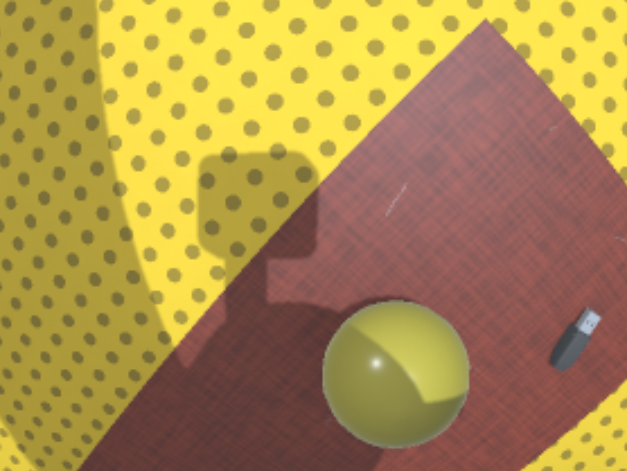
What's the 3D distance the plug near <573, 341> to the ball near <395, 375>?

115 millimetres.

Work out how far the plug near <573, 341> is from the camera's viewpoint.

250 millimetres.

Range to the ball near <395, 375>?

203 millimetres.

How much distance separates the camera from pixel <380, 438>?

211 millimetres.

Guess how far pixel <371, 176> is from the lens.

249 millimetres.

